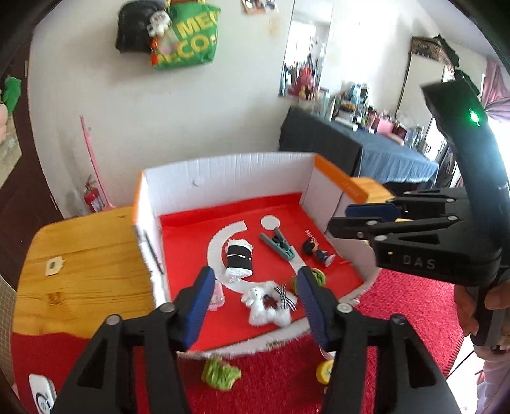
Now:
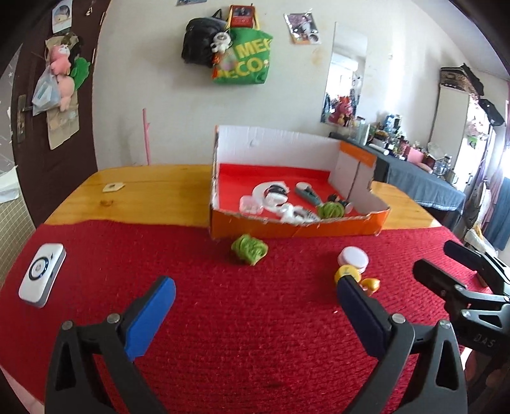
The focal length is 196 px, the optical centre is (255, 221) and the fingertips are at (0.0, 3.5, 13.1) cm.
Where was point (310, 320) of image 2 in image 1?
out of view
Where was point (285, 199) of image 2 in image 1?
[250, 272]
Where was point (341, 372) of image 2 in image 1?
out of view
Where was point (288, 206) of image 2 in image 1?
[256, 293]
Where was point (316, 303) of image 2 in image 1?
[299, 409]
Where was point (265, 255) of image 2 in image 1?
[240, 375]
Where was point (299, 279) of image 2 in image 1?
[280, 388]
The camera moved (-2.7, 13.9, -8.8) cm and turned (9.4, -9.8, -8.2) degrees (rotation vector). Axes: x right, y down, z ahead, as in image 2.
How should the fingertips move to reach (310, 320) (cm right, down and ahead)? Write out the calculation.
Same point in image 1: out of view, so can't triangulate
Depth by eye: about 16.1 cm
Right of the camera: about 5.1 cm
Down from the camera: about 9.3 cm
From the fingertips = (right, down, depth) - fingertips = (5.1, 9.3, 16.1) - (0.0, 3.5, 13.1) = (5.1, 5.8, 3.0) cm
Between the fingers? no
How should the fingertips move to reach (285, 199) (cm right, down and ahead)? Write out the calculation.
Same point in image 1: (250, 272)
Lens distortion: small
With the camera's turn undone = (250, 272) rotated by (-9.4, 9.8, 8.2) degrees = (274, 310)
Shift in y = 310 - 199 = 111 px
Pixels from centre = 310 - 221 = 89 px
Depth = (focal length * move down - pixels from centre * move ahead) / shift = (196 * 13.9 - 89 * (-8.8)) / 111 = (2724.4 - (-783.2)) / 111 = 3507.6 / 111 = 31.6 cm
Right of the camera = (x - centre x) * depth / focal length = (285 - 255) * 31.6 / 196 = 4.8 cm
Down from the camera = (y - centre y) * depth / focal length = (199 - 221) * 31.6 / 196 = -3.5 cm
From the fingertips = (right, down, depth) - fingertips = (4.8, -3.5, 31.6) - (0.0, 3.5, 13.1) = (4.8, -7.0, 18.5) cm
Between the fingers? no
